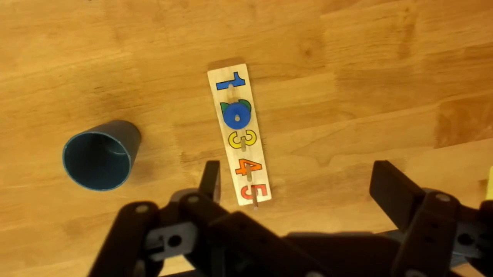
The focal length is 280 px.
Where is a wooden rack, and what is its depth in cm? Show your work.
Position in the image: (238, 155)
Endpoints: (226, 67), (254, 202)
Size in pixels = sqrt((254 - 226)**2 + (202 - 67)**2) = 138 px
Real size ~ 20.5 cm
Depth = focal length * real size / size in pixels = 280 * 20.5 / 138 = 41.6 cm
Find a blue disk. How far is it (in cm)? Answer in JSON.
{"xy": [231, 122], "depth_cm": 38.4}
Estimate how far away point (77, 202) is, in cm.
42.6
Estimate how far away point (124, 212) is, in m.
0.10
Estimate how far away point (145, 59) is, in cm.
37.0
